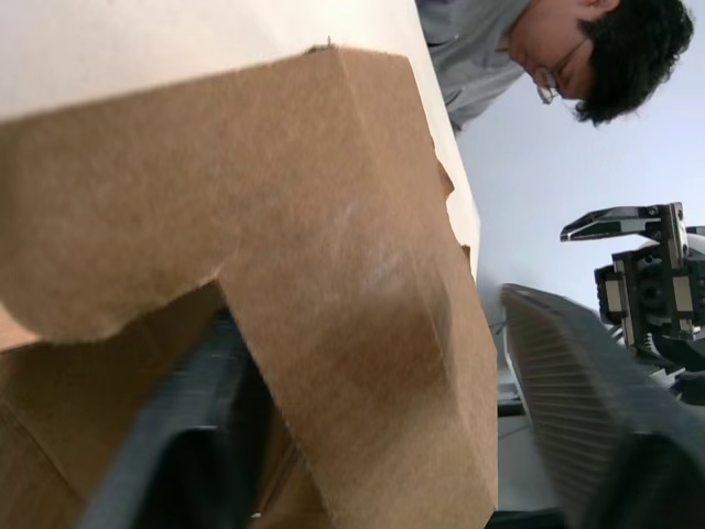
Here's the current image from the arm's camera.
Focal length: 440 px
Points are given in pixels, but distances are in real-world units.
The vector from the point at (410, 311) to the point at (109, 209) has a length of 1.8 inches.
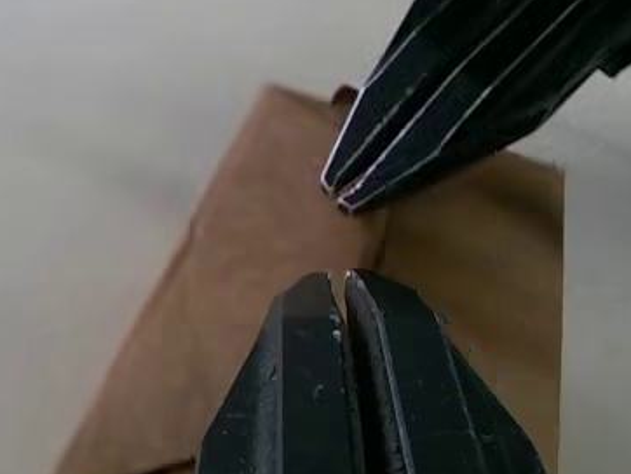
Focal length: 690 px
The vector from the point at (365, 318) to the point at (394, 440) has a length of 0.8 inches.
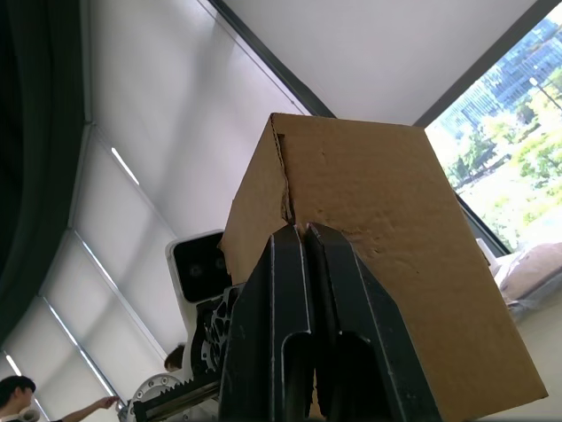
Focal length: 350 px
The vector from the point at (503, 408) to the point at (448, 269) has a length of 1.6 inches.
